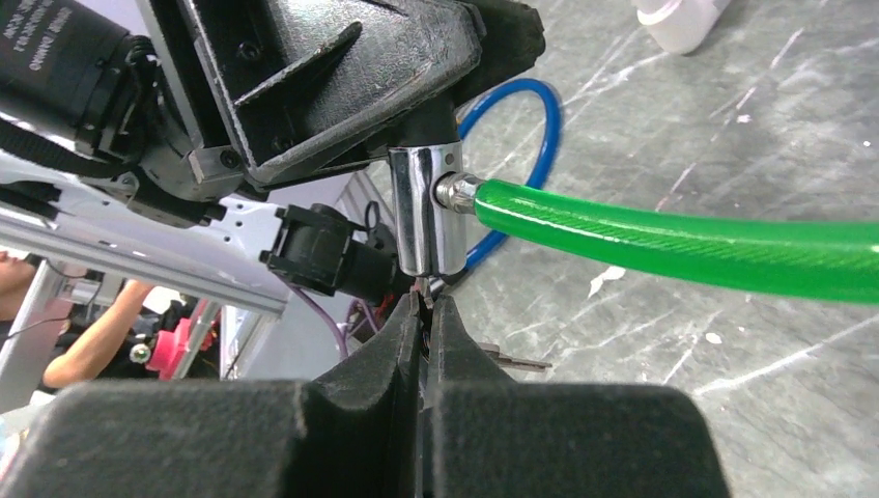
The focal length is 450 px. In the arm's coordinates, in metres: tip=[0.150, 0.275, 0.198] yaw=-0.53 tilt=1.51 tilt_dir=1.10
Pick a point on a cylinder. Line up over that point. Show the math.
Cylinder: at (431, 236)
Spot straight below the gripper: (692, 406)
Error right in the picture ≈ 0.020 m, after correcting for the viewing angle (in raw pixels, the point is left of the landing spot)
Error up in the picture ≈ 0.009 m
Picture right, in the arm's axes = (cos(yaw), sin(yaw)) = (cos(-0.53), sin(-0.53)) = (0.863, -0.506)
Picture up, in the arm's axes = (-sin(yaw), cos(yaw)) = (0.506, 0.863)
Move = error right * picture right + error up * picture up = 0.020 * (0.863, -0.506) + 0.009 * (0.506, 0.863) = (0.022, -0.002) m
Target = tip + move = (0.150, 0.275) + (0.022, -0.002) = (0.172, 0.273) m
Length of the move = sqrt(0.022^2 + (-0.002)^2) = 0.022 m
Lined up before the move (within 0.02 m)? 0.022 >= 0.02, so no
